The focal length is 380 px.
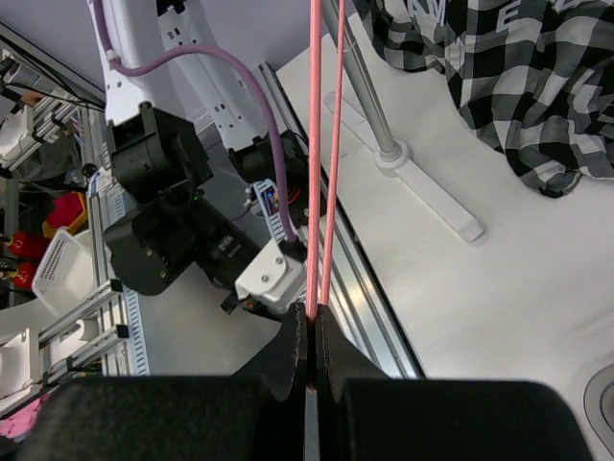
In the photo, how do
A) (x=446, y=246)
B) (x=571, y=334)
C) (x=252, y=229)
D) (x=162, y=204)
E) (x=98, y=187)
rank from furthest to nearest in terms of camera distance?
(x=98, y=187) → (x=252, y=229) → (x=446, y=246) → (x=571, y=334) → (x=162, y=204)

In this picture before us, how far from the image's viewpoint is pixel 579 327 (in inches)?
17.39

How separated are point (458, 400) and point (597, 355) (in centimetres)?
52.2

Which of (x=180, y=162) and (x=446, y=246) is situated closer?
(x=180, y=162)

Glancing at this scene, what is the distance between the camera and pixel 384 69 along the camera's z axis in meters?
0.643

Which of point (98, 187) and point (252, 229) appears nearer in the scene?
point (252, 229)

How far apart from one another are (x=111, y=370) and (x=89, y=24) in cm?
75.8

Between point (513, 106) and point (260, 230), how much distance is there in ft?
1.404

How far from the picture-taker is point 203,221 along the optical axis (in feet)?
1.196

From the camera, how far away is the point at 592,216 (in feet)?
1.519

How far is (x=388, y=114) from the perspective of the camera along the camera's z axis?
619 millimetres

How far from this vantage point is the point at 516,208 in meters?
0.502

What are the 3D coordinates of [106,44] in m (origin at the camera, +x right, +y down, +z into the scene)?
(-0.187, -0.173, 0.339)

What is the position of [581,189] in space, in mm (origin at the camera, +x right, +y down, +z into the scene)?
(346, -57, 474)

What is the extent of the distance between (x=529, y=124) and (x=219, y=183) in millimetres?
533

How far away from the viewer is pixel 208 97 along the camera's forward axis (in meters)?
0.476

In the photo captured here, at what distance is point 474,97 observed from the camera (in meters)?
0.484
